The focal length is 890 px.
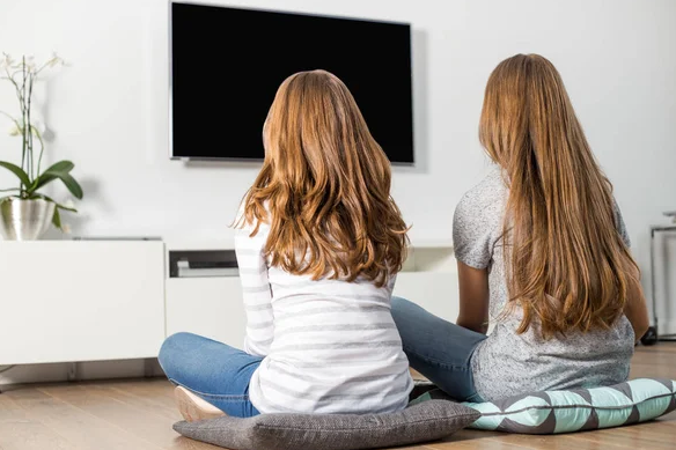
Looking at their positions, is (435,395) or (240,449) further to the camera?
(435,395)

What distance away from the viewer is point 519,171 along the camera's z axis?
2.02 meters

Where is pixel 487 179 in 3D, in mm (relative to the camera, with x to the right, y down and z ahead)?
(356, -107, 2124)

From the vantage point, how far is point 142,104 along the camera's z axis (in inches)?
154

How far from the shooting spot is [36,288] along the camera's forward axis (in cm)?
338

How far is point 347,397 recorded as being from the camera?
5.99 feet

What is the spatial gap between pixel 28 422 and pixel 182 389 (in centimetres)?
70

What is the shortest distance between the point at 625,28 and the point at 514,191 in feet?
11.4

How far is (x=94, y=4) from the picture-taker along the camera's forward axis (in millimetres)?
3879

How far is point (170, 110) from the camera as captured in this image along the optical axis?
12.7ft

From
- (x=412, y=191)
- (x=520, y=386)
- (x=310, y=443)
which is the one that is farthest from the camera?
(x=412, y=191)

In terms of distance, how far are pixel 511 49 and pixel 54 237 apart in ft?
8.22

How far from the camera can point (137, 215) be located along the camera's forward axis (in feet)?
12.8

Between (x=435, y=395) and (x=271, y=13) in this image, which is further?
(x=271, y=13)

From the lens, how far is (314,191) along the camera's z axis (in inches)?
70.4

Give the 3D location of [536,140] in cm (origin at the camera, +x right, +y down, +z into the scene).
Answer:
(45, -19, 204)

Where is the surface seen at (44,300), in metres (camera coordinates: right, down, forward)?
(-1.11, 0.29, 3.39)

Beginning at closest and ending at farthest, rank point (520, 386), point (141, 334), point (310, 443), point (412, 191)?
point (310, 443) < point (520, 386) < point (141, 334) < point (412, 191)

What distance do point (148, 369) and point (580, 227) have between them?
7.99 ft

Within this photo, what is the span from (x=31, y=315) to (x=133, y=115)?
3.32 ft

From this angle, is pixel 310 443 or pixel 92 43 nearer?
pixel 310 443

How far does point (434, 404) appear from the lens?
1957 millimetres

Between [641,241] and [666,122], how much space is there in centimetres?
72
